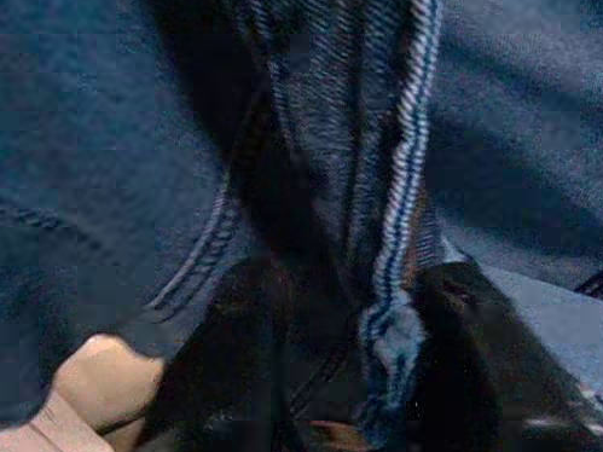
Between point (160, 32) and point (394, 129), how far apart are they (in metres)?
0.058

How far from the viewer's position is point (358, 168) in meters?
0.070

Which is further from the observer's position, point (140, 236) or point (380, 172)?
point (140, 236)

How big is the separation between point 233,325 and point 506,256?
8.8cm

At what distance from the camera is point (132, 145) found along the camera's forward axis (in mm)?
106

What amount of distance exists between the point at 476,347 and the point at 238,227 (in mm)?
73

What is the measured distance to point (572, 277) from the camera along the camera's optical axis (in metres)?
0.133

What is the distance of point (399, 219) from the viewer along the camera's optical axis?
2.85 inches

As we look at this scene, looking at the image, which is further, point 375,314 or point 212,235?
point 212,235

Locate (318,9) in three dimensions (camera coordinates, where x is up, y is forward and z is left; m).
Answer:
(0.027, 0.063, -0.002)

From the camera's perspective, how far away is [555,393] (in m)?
0.061

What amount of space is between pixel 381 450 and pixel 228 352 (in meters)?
0.032

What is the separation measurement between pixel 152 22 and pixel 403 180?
2.41 inches

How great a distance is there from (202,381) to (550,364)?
0.153 feet

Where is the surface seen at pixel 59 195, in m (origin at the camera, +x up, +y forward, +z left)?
(0.006, 0.105, 0.051)

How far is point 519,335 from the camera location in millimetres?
68

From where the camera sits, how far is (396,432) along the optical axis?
0.248ft

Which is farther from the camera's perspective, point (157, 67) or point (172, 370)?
point (157, 67)

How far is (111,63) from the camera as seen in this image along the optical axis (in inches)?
3.83

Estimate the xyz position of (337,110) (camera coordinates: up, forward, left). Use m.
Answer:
(0.016, 0.067, -0.005)

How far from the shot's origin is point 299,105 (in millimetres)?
71
